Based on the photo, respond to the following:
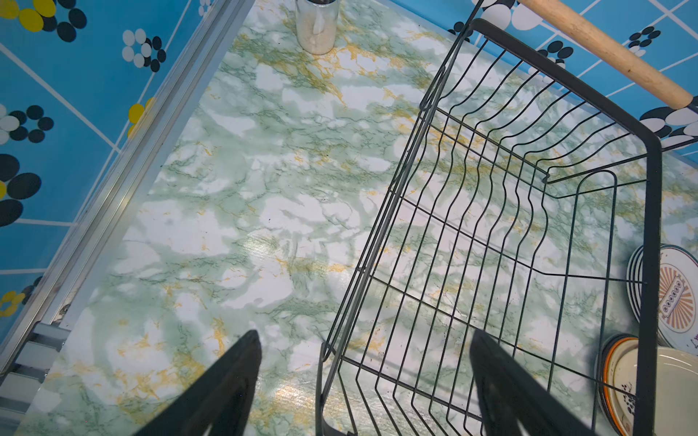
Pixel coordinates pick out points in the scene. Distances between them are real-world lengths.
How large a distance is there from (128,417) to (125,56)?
1.317 feet

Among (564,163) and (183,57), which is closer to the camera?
(183,57)

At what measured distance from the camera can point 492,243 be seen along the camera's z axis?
1.345 ft

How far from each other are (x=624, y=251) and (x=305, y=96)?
2.149 ft

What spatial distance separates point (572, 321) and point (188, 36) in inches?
31.00

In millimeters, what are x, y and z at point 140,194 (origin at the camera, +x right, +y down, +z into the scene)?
(-288, -9, 312)

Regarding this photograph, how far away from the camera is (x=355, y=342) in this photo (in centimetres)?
33.2

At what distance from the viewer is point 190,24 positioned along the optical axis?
400mm

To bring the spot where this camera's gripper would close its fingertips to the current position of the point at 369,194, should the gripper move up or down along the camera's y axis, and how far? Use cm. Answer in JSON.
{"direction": "up", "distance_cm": 6.3}

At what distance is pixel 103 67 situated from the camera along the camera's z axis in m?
0.295

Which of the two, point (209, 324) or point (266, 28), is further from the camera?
point (266, 28)

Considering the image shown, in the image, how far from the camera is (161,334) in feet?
0.943

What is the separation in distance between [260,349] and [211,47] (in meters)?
0.453

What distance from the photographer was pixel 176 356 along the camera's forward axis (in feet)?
0.940

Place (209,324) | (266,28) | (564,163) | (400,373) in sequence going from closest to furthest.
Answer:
(209,324), (400,373), (266,28), (564,163)

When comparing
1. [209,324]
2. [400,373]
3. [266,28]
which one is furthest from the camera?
[266,28]

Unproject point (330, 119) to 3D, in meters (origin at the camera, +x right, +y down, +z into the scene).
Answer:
(-0.054, -0.125, 0.393)

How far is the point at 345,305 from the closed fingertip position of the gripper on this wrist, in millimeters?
262

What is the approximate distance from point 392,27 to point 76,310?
593mm

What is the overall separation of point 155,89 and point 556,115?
28.96 inches

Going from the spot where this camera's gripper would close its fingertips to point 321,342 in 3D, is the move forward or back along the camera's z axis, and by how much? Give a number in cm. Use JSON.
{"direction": "forward", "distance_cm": 22.7}

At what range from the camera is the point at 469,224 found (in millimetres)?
407

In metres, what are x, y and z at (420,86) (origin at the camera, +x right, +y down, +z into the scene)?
(0.102, -0.197, 0.445)

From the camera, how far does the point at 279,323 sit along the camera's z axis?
0.317 meters

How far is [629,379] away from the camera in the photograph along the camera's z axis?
0.400 m

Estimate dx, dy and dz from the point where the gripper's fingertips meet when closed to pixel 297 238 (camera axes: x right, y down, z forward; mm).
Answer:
(-94, -4, 250)

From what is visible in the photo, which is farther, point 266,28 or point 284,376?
point 266,28
